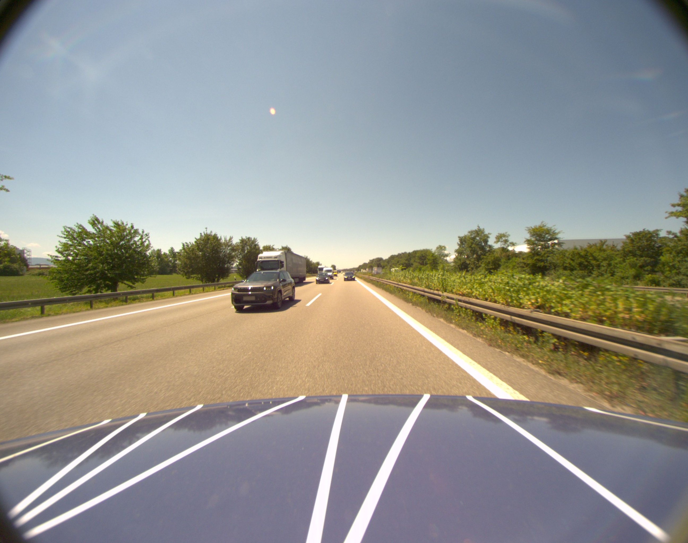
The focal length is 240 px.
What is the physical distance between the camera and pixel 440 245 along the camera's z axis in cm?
7043

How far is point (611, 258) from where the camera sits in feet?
79.6

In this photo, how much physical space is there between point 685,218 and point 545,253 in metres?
14.0

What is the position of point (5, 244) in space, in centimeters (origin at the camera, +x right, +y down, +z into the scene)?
(-1780, -155, 1267)

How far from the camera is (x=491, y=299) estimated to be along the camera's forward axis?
5643 millimetres

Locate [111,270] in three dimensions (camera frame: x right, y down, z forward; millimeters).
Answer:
(-18265, -313, 18849)

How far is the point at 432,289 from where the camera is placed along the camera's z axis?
370 inches

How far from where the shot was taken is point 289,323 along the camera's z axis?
26.0 ft

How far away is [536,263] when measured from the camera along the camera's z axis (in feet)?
104

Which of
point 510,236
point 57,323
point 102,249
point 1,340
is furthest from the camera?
point 510,236

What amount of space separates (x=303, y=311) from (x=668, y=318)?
918 centimetres

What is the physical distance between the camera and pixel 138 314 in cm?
1116

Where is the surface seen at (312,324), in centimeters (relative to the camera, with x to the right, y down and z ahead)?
(-104, 158, 765)

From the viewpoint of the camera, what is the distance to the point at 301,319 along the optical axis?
8.42 meters

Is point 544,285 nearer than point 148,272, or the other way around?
point 544,285

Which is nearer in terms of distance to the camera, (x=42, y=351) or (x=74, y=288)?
(x=42, y=351)

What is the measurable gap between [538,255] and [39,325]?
43.9 metres

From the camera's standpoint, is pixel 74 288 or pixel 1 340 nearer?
pixel 1 340

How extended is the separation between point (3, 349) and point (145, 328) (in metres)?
2.70

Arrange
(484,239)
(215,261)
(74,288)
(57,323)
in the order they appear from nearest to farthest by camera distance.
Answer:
1. (57,323)
2. (74,288)
3. (215,261)
4. (484,239)

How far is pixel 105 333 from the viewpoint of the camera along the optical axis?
7.28 meters

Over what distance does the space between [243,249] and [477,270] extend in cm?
4407

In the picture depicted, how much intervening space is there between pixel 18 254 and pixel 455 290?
861 inches
